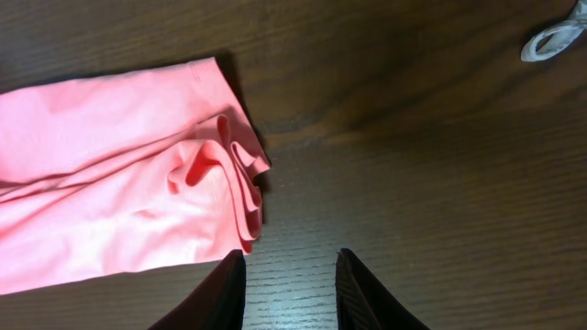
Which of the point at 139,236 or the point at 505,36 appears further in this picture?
the point at 139,236

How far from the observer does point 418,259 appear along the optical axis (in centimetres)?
19.1

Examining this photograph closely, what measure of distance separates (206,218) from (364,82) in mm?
142

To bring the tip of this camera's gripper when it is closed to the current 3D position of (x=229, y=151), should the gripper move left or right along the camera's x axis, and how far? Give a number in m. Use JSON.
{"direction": "left", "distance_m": 0.039}

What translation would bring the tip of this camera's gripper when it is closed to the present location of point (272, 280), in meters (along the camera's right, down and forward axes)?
(-0.013, 0.048, 0.116)

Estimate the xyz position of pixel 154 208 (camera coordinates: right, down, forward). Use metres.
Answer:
(-0.097, 0.032, 0.211)

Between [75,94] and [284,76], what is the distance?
0.518 feet

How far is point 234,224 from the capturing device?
0.202 m

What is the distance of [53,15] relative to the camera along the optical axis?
25.1cm

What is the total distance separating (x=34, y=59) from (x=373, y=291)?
1.078ft

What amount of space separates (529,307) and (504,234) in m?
0.045

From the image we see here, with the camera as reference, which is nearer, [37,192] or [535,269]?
[535,269]

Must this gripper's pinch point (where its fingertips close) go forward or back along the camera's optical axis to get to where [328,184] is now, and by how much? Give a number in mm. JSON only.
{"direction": "forward", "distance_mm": 109}

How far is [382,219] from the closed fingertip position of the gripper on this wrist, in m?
0.118

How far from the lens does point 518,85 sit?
0.180 metres

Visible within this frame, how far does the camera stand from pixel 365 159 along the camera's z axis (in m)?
0.199

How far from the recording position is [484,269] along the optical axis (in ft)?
0.602

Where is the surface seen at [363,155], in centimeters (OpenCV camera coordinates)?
(4.9, -0.6, 19.9)

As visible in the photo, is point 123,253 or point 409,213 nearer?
point 409,213

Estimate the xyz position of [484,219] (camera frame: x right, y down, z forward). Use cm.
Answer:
(12.1, 3.5, 18.4)

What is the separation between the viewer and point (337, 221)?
0.663 feet

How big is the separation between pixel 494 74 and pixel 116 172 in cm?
26.6

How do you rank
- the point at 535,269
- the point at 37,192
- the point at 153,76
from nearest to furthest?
the point at 535,269, the point at 153,76, the point at 37,192

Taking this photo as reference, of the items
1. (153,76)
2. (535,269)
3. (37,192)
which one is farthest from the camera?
(37,192)

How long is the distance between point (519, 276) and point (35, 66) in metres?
0.399

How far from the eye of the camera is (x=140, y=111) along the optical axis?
0.216 m

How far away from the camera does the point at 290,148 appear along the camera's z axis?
20.9 cm
